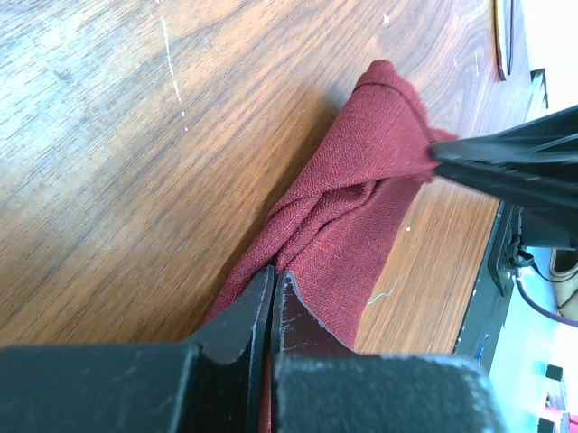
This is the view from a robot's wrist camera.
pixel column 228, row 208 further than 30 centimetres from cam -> Nope.
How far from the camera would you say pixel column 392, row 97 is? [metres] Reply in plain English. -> The distance between the lens and pixel column 392, row 97 is 0.158 metres.
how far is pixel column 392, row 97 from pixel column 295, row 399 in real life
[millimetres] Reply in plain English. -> The real-world distance between pixel column 295, row 399 and pixel column 392, row 97 is approximately 152 millimetres.
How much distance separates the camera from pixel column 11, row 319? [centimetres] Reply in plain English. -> The distance from the camera to pixel column 11, row 319 is 9.2 centimetres.
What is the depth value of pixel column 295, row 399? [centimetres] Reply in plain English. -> Pixel column 295, row 399 appears at a camera distance of 3.1 centimetres.
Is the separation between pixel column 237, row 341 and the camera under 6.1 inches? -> Yep.
